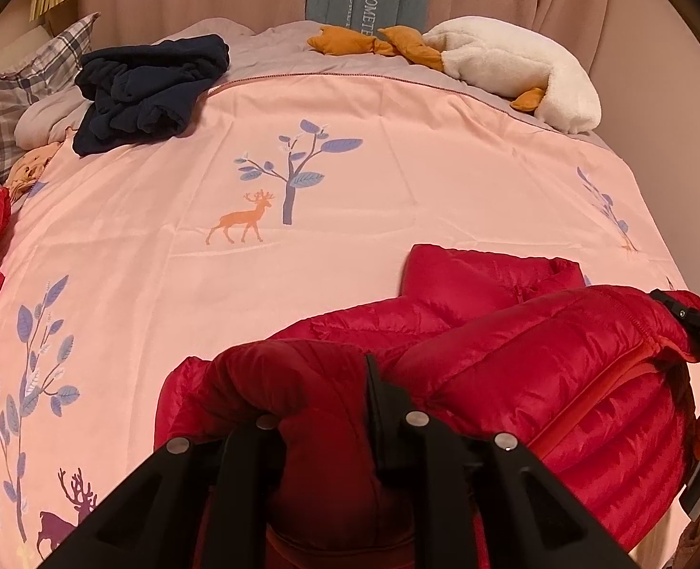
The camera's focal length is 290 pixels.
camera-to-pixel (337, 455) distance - 76 mm
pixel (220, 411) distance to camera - 102 mm
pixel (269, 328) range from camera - 209 mm
